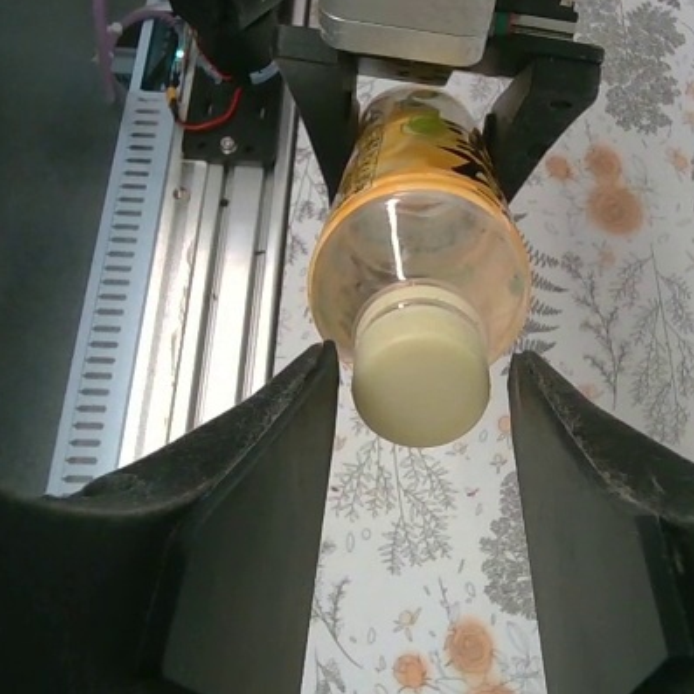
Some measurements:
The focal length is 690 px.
**Check whether the pale yellow cap sits less than 0.02 m away from the jaw tips.**
Yes

